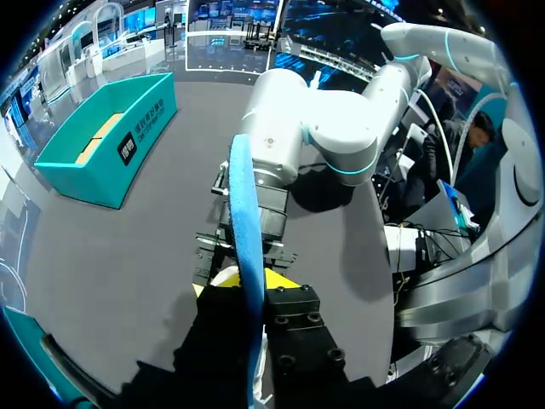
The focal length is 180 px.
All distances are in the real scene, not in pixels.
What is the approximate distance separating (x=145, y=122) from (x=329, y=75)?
2026mm

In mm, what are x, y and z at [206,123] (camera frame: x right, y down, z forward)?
(-170, -226, 457)

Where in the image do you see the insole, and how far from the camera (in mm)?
(242, 221), 70 mm

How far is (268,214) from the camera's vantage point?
163 millimetres

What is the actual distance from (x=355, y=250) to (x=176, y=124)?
561mm

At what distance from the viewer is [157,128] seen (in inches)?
14.93

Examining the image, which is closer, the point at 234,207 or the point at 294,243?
the point at 234,207

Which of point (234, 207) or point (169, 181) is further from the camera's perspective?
point (169, 181)

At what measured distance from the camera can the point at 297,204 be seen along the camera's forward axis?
0.37 metres

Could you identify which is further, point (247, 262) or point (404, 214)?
point (404, 214)

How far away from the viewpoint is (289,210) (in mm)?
360

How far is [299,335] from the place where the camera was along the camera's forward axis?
0.197 feet

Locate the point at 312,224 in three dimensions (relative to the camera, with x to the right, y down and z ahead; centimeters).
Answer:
(9.3, 4.1, 35.3)

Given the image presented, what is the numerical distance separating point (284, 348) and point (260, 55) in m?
4.46

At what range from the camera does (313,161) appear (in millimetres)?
447

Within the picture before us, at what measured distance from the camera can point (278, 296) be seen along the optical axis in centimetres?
8.2

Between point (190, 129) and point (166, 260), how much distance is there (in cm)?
34.6

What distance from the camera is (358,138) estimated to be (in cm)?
19.2
